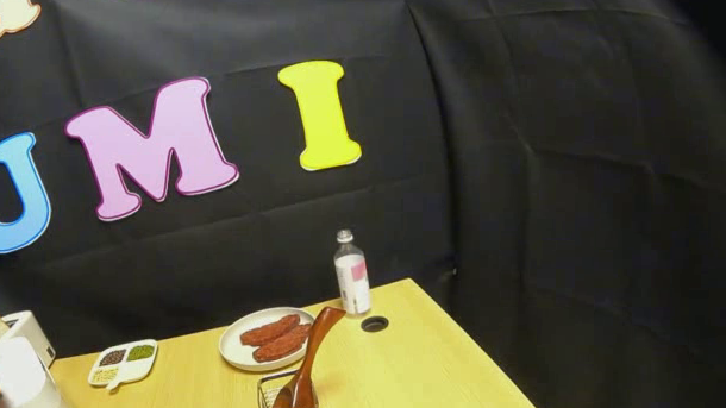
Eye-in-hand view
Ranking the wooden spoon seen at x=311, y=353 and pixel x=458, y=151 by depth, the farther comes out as pixel x=458, y=151.
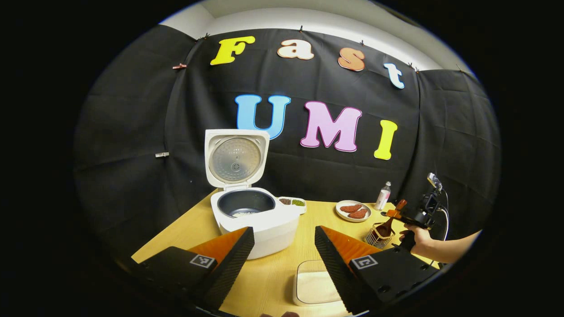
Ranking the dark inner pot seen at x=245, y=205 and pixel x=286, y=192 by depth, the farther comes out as pixel x=286, y=192.
